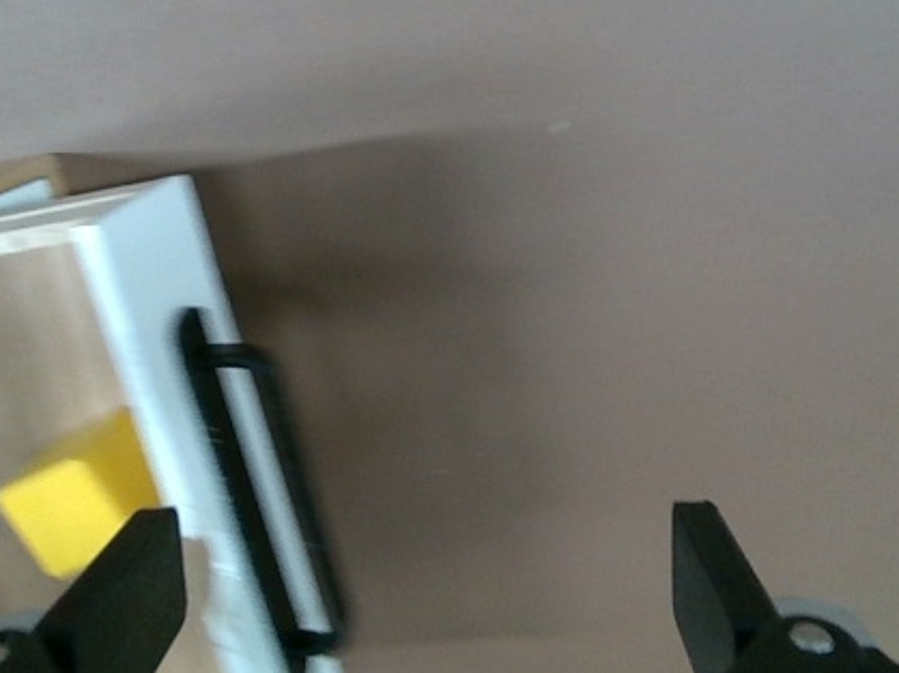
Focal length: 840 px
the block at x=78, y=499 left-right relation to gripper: left
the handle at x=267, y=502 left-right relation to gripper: left
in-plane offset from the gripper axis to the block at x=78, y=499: 17.1 centimetres to the left, then 9.4 centimetres down
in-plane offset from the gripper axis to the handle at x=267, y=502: 8.5 centimetres to the left, then 9.6 centimetres down
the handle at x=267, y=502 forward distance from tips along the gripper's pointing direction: 20.6 centimetres
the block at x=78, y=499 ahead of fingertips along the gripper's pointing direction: 20.4 centimetres
